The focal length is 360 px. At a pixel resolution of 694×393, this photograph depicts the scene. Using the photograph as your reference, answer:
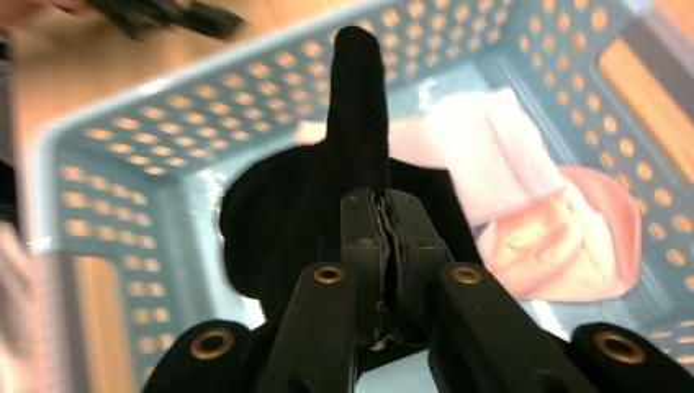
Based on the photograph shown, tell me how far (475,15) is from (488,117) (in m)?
0.06

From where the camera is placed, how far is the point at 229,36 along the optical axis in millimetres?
248

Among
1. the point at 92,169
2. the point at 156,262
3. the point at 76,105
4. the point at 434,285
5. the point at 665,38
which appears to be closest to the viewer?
the point at 434,285

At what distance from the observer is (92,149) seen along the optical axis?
0.621 feet

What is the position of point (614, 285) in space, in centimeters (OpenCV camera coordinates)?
(14.6, 4.8, 19.1)

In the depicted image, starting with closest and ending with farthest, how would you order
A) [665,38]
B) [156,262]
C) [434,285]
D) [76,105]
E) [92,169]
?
[434,285] → [665,38] → [92,169] → [156,262] → [76,105]

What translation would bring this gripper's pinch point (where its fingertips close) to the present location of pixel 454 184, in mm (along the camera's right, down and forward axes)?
(52, -16, 87)

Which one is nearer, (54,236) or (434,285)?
(434,285)

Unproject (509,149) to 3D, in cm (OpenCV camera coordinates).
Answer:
(9.3, -2.7, 20.0)

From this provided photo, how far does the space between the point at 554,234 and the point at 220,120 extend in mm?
201

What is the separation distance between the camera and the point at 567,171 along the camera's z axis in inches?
8.38

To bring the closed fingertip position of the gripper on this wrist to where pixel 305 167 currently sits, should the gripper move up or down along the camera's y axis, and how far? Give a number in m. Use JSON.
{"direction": "up", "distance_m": 0.026}

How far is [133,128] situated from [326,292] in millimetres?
173

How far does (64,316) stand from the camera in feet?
0.48

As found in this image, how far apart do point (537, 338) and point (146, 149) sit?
8.56 inches

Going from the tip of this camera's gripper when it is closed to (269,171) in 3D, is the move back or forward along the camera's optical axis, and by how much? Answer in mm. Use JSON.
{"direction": "forward", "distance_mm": 103}

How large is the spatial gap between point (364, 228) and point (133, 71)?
0.29 m

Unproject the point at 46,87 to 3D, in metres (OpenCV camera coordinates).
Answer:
(-0.245, -0.090, 0.288)

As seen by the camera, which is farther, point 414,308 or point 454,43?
point 454,43

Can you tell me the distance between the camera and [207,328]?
61 mm

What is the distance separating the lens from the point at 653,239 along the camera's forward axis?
19.0cm

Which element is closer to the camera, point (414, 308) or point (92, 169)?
point (414, 308)

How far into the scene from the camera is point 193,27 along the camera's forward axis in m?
0.23

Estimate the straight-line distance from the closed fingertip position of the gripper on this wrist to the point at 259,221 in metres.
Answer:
0.12

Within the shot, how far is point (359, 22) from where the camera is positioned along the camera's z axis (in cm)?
18.4

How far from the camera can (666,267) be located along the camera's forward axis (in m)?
0.19

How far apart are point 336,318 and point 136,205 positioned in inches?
7.95
